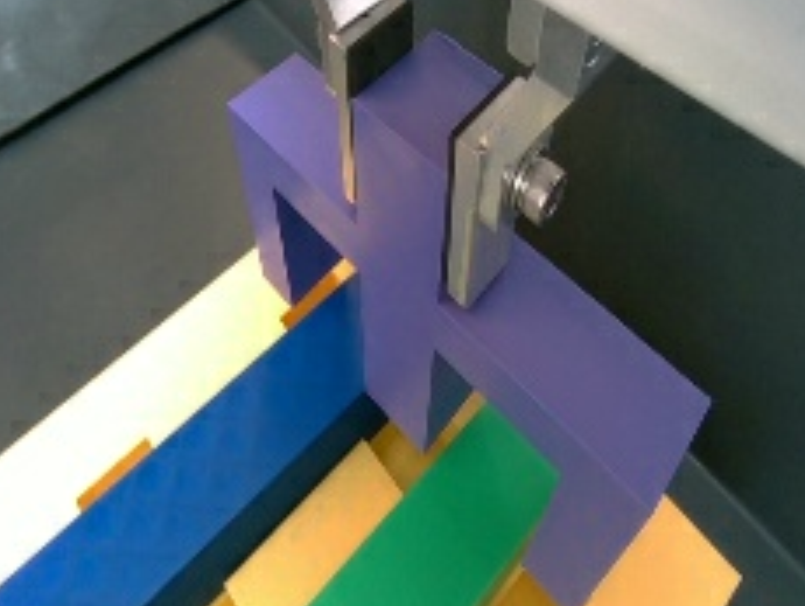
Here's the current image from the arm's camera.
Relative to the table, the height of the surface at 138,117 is 0 millimeters.
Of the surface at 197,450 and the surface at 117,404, the surface at 197,450 is higher.
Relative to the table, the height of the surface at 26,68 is 22 millimeters.
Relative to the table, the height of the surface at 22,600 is 80 millimeters.
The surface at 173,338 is 53 millimeters above the table.
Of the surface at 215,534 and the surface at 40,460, the surface at 215,534 is higher.
